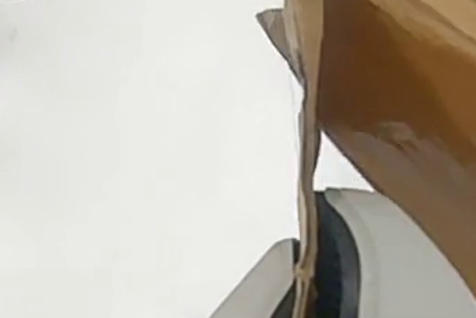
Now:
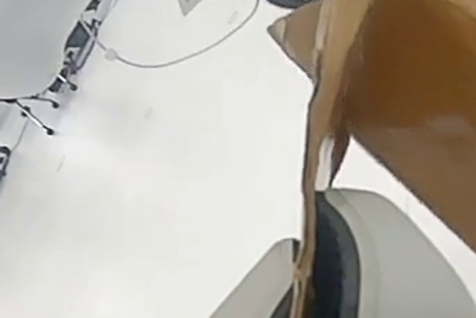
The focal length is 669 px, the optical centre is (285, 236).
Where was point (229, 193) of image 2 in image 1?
[108, 120]
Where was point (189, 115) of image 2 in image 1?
[61, 36]
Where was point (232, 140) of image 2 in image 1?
[108, 63]
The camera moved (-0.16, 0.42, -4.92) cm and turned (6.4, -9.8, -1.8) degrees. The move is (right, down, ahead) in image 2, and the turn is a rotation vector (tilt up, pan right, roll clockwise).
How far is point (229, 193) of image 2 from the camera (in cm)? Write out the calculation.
Match in image 1: (108, 120)
Lens distortion: small
With the camera's turn undone = (108, 120) rotated by (-6.4, 9.8, 1.8) degrees = (230, 195)
Disparity in y = 195 - 193 = 2 px, too small to triangulate
Depth by eye ≈ 250.9 cm
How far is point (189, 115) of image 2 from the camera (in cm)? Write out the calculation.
Match in image 1: (61, 36)
Lens distortion: too large to triangulate
Depth by eye ≈ 311.1 cm
